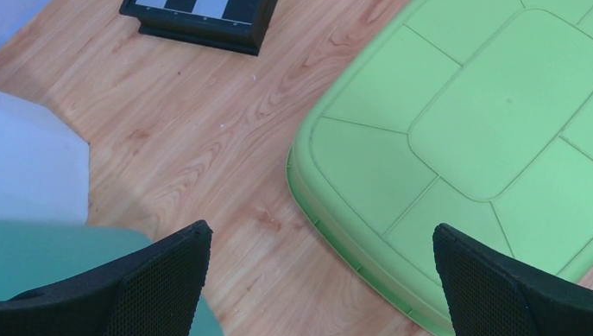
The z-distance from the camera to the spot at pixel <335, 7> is 42.4 centimeters.
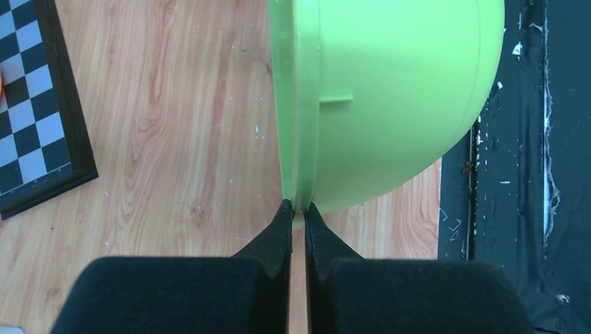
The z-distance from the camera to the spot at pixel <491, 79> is 10.7 centimeters.
